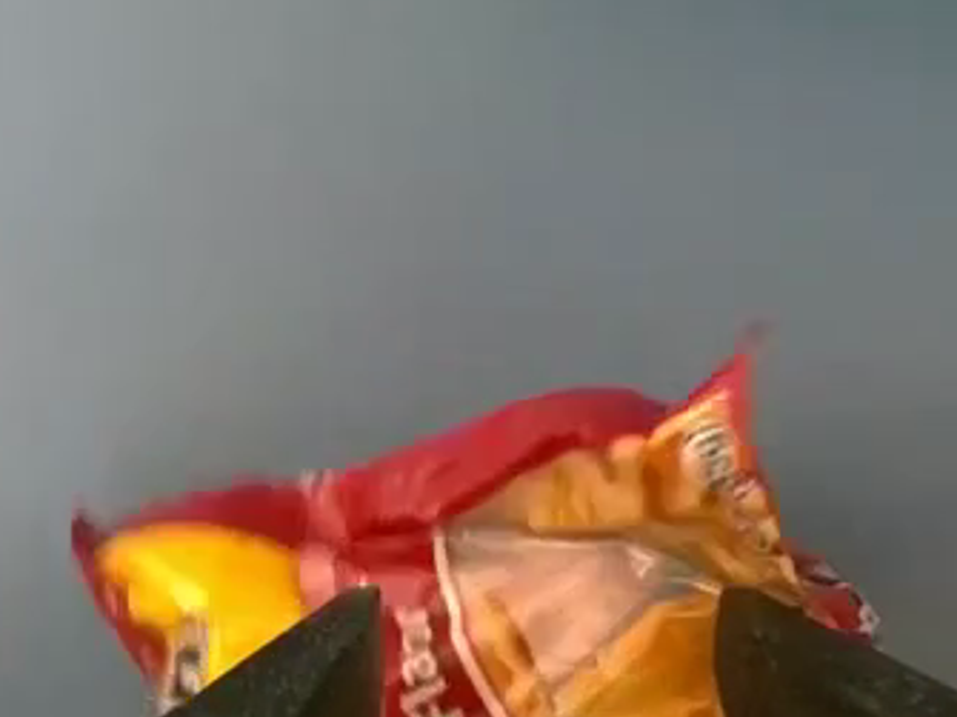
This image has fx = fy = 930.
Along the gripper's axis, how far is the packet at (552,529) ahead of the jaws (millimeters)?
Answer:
About 11 millimeters.
